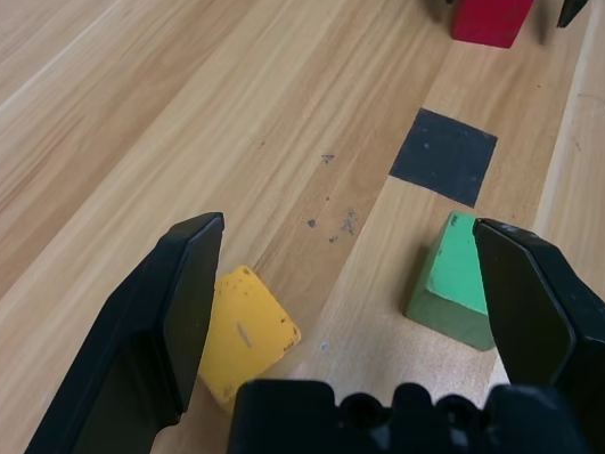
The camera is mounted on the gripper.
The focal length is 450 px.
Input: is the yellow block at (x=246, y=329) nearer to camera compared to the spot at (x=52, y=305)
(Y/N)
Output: Y
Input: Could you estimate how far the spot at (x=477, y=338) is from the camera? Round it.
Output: 8 in
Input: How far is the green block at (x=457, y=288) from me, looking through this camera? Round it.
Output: 7 in
